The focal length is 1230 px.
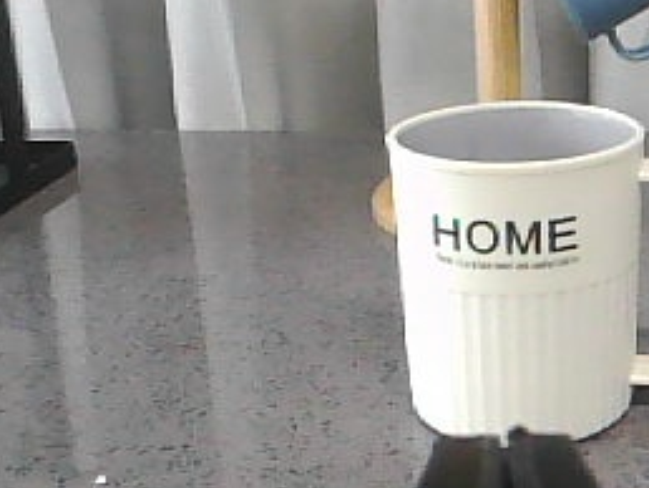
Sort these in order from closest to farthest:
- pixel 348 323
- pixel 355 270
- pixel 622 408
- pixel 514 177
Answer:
pixel 514 177 → pixel 622 408 → pixel 348 323 → pixel 355 270

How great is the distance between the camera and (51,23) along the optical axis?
816 mm

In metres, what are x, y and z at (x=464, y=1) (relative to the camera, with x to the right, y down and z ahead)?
(0.085, -0.149, 0.750)

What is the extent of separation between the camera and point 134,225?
63.4 centimetres

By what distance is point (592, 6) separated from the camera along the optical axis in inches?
21.51

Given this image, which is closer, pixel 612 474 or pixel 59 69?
pixel 612 474

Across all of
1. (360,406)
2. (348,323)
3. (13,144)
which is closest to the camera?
(360,406)

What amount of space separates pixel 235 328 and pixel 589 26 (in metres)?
0.212

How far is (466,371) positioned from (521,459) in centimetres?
27.2

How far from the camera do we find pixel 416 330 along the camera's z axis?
39.0 centimetres

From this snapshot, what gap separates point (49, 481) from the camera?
15.91 inches

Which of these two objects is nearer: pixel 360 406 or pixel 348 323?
pixel 360 406

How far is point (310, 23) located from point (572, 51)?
0.562ft

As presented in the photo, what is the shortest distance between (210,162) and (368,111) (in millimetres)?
119

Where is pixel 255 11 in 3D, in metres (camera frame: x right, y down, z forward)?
(-0.042, -0.145, 0.780)

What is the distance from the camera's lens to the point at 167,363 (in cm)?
47.7

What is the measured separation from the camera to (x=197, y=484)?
391 mm

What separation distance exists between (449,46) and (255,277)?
10.68 inches

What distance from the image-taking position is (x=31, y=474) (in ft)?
1.347

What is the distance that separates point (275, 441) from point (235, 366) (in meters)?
0.063

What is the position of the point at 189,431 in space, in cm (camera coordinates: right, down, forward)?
(-4.4, 6.2, 42.3)

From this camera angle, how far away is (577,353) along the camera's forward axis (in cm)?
37.0
